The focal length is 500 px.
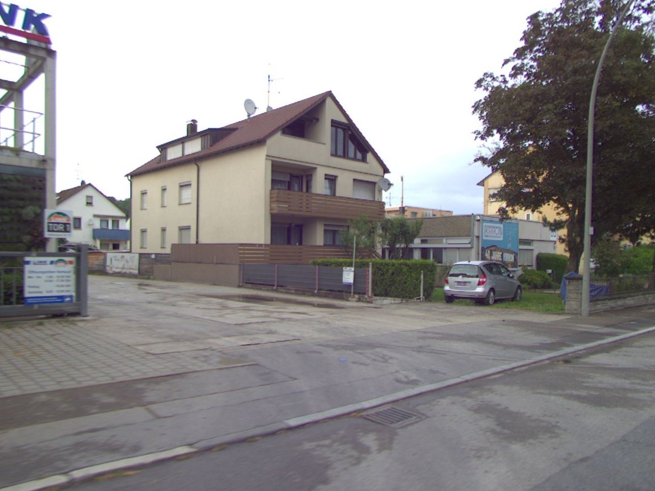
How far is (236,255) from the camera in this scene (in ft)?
76.2

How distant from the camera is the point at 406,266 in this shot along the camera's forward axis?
20314mm

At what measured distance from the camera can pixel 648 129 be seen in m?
16.8

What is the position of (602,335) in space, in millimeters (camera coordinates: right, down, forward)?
(5833, 1852, 11225)

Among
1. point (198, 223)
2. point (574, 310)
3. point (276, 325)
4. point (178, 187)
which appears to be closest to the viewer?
point (276, 325)

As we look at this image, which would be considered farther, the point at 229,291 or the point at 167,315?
the point at 229,291

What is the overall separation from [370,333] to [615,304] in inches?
420

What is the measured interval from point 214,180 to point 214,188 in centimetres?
43

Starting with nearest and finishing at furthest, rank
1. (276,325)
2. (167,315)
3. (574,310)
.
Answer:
(276,325)
(167,315)
(574,310)

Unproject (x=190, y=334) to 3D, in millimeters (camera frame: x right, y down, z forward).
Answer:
(-2563, 1604, 9237)

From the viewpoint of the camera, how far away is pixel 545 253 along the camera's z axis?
3828 cm

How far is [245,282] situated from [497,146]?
13292 millimetres

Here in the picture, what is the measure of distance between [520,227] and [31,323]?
32667 mm

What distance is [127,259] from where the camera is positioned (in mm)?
32267

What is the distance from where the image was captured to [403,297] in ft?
67.5

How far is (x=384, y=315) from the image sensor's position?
1358 centimetres

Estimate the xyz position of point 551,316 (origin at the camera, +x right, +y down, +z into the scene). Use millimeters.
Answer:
(6123, 1887, 14393)

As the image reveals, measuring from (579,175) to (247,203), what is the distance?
14.9 m

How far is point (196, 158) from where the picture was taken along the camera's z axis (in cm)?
2935

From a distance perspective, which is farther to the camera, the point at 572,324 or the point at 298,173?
the point at 298,173

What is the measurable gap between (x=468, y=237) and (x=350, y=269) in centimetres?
1702

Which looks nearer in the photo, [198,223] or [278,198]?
[278,198]

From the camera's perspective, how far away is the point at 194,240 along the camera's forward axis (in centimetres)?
2957
